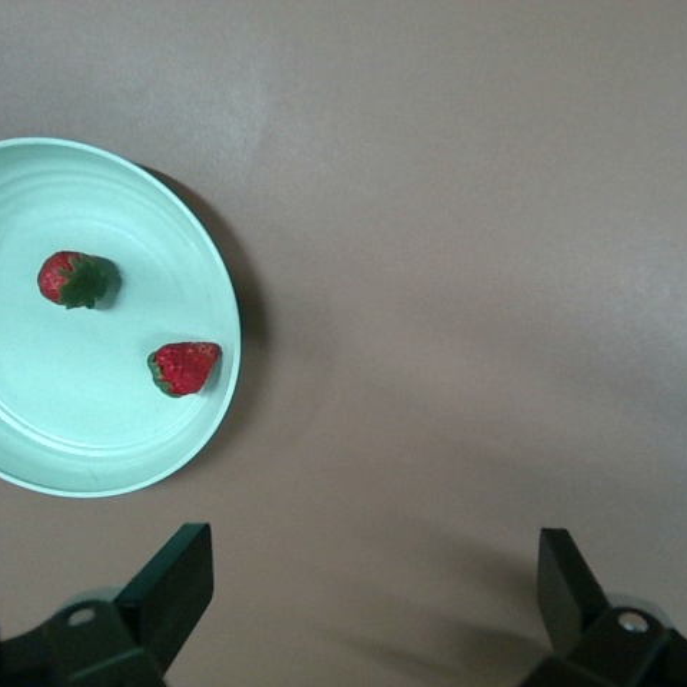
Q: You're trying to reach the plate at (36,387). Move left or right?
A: Left.
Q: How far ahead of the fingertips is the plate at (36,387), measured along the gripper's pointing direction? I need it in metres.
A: About 0.167 metres.
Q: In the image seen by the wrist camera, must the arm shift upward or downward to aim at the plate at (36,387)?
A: Up.
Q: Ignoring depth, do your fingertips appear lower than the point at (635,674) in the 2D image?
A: No.
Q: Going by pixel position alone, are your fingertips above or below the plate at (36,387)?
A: Below.
